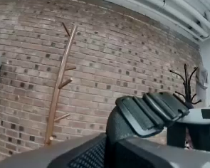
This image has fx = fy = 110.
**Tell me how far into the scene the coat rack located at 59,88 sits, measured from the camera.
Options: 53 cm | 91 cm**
53 cm

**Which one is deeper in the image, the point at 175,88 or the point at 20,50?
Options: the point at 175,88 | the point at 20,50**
the point at 175,88

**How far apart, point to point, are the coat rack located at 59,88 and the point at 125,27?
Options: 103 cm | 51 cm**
103 cm

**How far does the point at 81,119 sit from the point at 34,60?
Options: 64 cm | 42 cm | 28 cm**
64 cm

